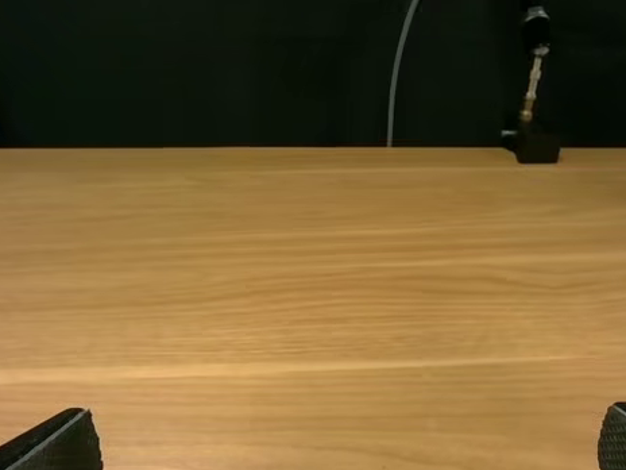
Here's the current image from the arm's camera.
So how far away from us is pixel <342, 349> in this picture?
Approx. 322 millimetres
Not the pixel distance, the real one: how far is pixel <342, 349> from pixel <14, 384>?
Approx. 186 millimetres
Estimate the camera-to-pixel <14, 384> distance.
Approx. 299 millimetres
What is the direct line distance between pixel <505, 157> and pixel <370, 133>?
Approx. 190 millimetres
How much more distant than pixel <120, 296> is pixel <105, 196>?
Approx. 132 millimetres
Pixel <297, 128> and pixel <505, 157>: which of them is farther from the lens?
Pixel <297, 128>
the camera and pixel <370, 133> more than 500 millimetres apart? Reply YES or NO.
YES
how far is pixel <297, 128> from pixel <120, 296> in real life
Approx. 396 millimetres
